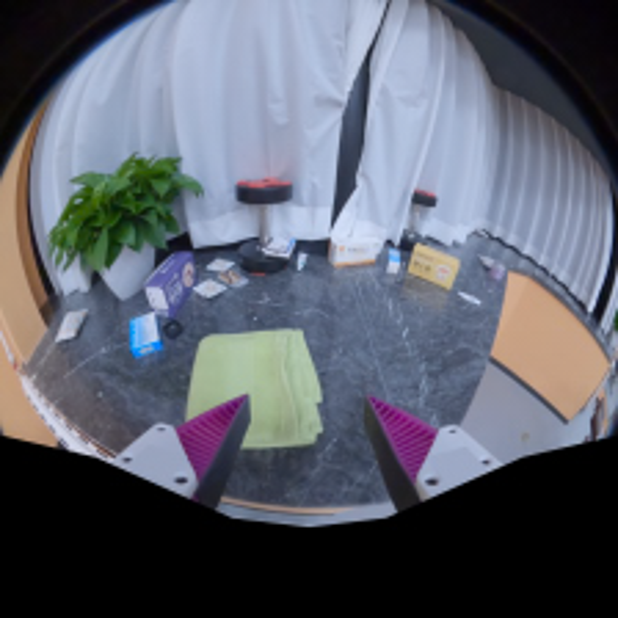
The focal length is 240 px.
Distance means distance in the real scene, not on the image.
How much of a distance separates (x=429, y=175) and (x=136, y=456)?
1.170m

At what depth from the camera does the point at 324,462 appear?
0.309m

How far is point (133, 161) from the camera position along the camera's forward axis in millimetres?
391

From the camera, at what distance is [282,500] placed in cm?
25.4

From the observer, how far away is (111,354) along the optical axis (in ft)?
1.334

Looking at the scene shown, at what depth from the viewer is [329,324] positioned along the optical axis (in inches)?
22.01

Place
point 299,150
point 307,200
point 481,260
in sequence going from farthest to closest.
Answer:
1. point 481,260
2. point 307,200
3. point 299,150

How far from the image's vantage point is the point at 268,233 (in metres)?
0.714

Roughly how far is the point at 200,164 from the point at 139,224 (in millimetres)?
245

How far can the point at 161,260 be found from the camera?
2.349 feet

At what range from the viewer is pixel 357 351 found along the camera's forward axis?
496mm

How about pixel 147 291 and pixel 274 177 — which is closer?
pixel 147 291

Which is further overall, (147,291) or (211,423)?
(147,291)

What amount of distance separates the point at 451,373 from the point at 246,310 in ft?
1.641

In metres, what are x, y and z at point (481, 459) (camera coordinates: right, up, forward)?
(0.070, -0.062, 0.063)

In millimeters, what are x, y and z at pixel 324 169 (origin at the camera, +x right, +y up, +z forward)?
(44, 412, 635)

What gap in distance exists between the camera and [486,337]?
0.556 m

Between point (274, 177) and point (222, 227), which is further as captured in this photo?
point (222, 227)

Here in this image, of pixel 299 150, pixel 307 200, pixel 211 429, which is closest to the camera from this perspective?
pixel 211 429

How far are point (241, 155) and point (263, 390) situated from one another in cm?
61.4

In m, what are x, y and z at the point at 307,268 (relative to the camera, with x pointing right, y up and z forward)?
(-0.005, 0.123, 0.753)

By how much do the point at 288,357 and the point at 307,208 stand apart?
49.7 cm

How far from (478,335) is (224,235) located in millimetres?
848
